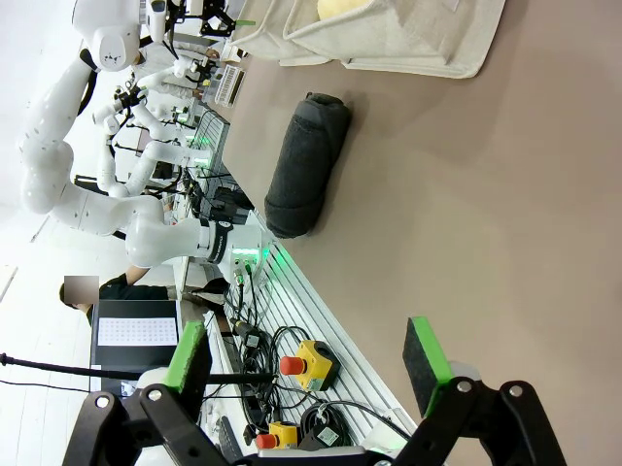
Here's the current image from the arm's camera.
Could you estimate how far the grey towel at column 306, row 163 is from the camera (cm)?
Roughly 47 cm.
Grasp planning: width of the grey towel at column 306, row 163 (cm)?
roughly 8 cm
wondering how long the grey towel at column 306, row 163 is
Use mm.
212 mm or so.
